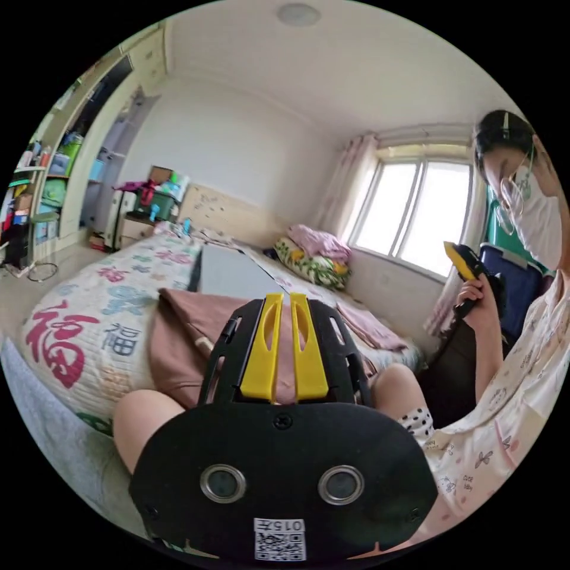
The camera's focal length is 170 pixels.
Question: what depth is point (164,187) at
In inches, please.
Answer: 82.4

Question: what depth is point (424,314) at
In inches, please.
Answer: 64.9

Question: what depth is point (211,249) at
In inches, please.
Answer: 74.1

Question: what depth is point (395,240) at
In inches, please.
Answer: 97.5

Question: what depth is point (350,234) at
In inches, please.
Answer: 127.4

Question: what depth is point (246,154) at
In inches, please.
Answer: 108.0

